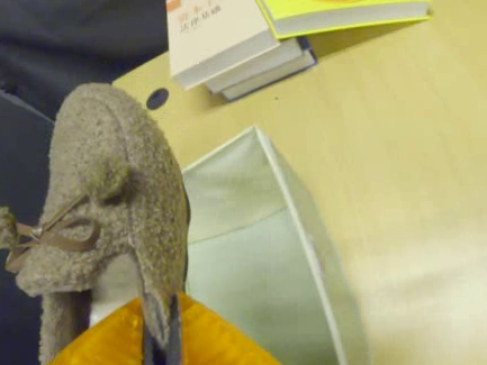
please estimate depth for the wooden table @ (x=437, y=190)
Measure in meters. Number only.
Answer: 0.395
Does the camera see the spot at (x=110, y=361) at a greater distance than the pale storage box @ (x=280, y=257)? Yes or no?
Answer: No
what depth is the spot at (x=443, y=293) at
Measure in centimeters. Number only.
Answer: 33.8
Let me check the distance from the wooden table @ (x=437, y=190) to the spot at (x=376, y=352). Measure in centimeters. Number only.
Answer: 21.5
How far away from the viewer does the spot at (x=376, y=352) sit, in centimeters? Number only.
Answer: 34.0
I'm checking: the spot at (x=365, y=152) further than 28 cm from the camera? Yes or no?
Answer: Yes
